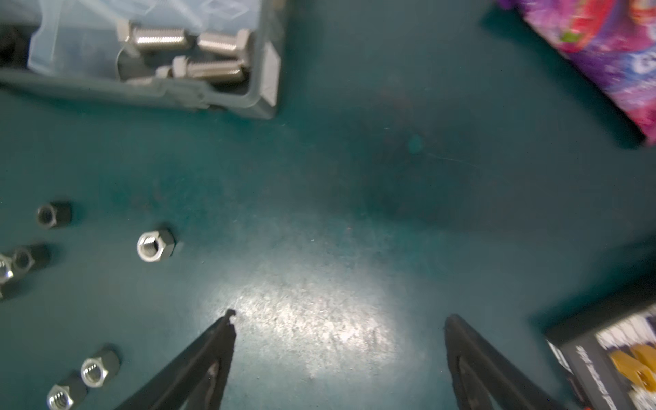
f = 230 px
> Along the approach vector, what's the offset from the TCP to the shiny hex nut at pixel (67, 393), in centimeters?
5.2 cm
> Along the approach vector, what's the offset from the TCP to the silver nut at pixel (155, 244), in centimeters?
10.7 cm
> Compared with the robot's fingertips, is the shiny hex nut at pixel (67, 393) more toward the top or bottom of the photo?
bottom
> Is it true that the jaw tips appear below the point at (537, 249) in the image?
yes
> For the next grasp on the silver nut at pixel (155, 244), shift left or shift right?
left
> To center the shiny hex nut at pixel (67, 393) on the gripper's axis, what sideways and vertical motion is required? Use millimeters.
left by 239 mm, then down by 150 mm
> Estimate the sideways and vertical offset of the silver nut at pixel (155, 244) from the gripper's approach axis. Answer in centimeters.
left by 16.2 cm, then down by 4.0 cm
